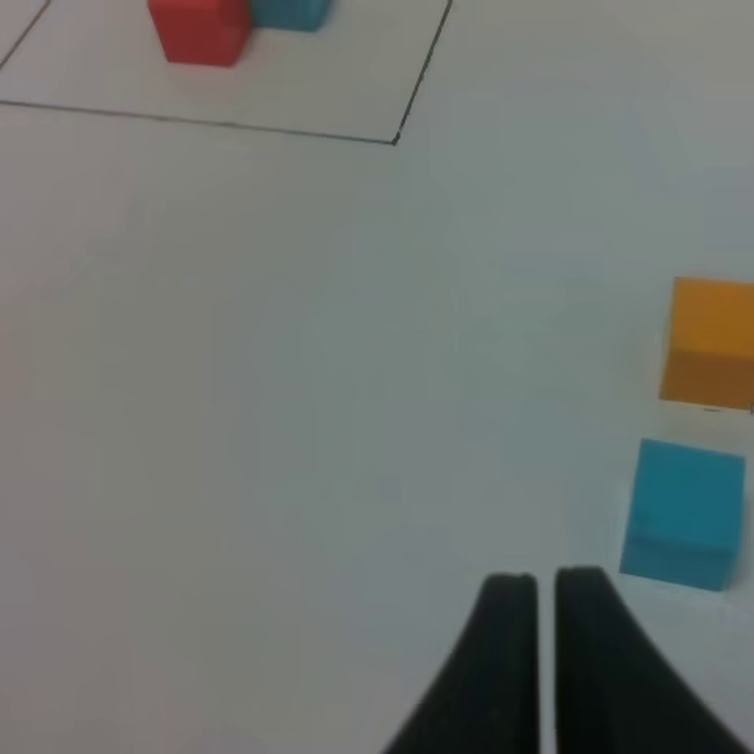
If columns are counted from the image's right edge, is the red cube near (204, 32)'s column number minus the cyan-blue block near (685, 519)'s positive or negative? positive
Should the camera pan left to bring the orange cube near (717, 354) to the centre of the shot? no
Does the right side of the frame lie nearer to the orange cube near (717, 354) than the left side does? yes
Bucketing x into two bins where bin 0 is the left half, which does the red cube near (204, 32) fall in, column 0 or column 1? column 0
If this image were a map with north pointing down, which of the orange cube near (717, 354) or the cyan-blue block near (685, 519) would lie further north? the cyan-blue block
